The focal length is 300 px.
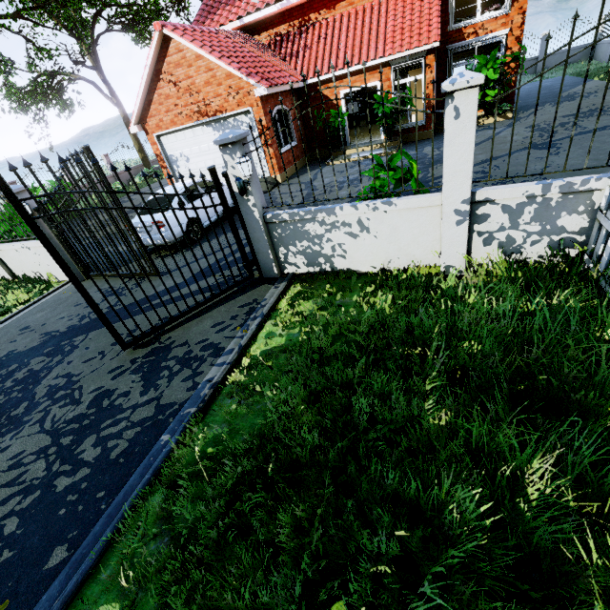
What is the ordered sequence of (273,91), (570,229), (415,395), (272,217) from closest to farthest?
(415,395) → (570,229) → (272,217) → (273,91)

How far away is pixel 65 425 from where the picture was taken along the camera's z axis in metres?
4.04

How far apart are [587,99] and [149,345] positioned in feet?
61.9

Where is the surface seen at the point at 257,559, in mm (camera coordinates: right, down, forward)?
(-369, 1989, 2389)

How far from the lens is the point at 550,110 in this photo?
1279 centimetres

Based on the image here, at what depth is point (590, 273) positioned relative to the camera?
12.2ft

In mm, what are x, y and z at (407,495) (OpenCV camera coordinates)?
(811, 1505, 2414)

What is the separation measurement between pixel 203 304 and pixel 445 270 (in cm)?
424

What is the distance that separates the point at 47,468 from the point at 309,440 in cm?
313

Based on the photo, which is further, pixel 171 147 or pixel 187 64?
pixel 171 147

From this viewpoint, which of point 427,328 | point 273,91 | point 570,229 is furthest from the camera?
point 273,91

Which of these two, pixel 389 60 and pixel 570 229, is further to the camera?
pixel 389 60

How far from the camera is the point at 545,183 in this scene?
3855mm

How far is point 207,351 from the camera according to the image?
15.4 feet

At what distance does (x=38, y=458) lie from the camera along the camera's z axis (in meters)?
3.68

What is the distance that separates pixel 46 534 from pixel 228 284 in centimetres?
406

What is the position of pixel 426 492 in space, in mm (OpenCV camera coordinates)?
(957, 1475, 2402)

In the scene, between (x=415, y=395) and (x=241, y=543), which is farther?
(x=415, y=395)

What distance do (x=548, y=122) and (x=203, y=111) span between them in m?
13.1

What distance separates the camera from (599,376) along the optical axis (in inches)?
107

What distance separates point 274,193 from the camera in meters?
11.7

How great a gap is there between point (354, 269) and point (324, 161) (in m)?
11.1

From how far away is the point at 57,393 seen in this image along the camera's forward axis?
464 cm
